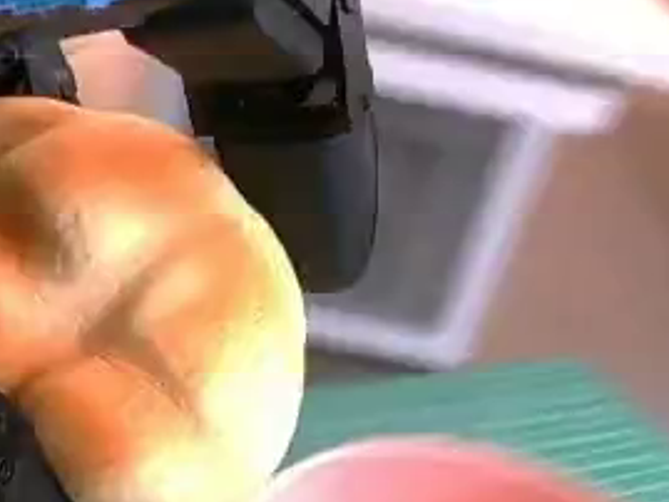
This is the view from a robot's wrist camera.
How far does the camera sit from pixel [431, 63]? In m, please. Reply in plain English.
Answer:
1.08 m, roughly.
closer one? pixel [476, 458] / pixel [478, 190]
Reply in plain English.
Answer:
Pixel [476, 458] is closest.
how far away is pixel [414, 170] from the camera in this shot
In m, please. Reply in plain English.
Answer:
I'd say 1.38 m.
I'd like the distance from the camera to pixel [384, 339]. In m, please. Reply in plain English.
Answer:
Its depth is about 1.54 m.
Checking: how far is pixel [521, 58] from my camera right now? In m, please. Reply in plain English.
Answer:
I'd say 1.09 m.
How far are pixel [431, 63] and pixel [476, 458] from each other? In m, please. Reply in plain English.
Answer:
~0.76 m
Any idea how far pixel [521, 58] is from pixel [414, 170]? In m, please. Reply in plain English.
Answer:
0.32 m
